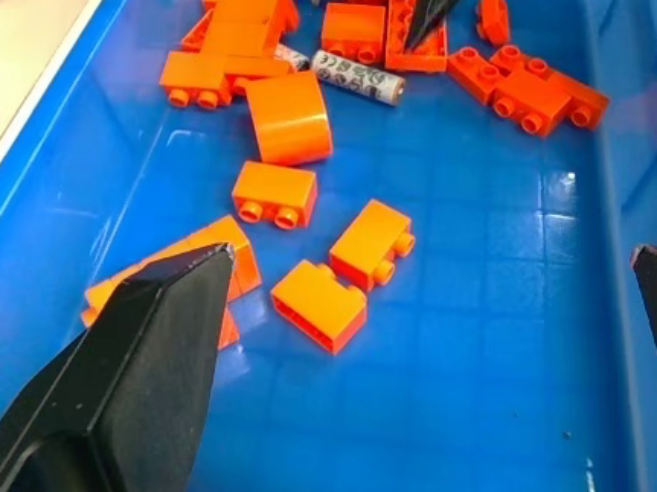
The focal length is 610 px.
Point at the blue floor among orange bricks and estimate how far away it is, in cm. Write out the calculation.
Position in the image: (432, 401)
Opposite edges: (240, 325), (607, 325)
Size in the image = 607 - 240 = 367 px
Physical size ≈ 13.3 cm
Depth = focal length * physical size / size in the image = 610 * 13.3 / 367 = 22.1 cm
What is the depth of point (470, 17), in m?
0.313
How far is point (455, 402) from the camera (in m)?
0.203
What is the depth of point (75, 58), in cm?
21.3
